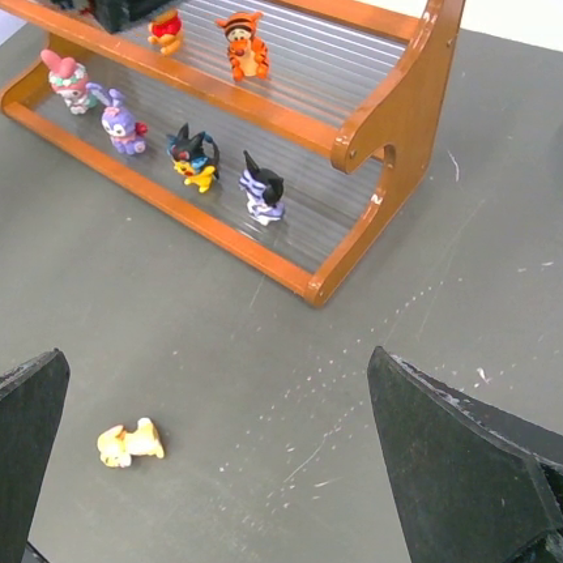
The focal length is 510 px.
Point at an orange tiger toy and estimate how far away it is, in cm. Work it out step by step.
Pixel: (246, 51)
Edges: (239, 12), (248, 75)
Apparent size = sqrt((248 - 239)^2 + (75 - 12)^2) = 64 px
Real size: about 4.6 cm
Depth = focal length * real size / apparent size = 510 * 4.6 / 64 = 36.7 cm
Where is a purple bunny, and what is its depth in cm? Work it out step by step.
Pixel: (127, 133)
Edges: (104, 88), (139, 153)
Apparent size = sqrt((139 - 104)^2 + (153 - 88)^2) = 74 px
Real size: about 7.9 cm
Depth = focal length * real size / apparent size = 510 * 7.9 / 74 = 54.4 cm
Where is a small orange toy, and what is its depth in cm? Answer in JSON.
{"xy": [167, 26], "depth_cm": 41.3}
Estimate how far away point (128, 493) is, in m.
0.41
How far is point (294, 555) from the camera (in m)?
0.37
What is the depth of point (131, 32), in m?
0.45
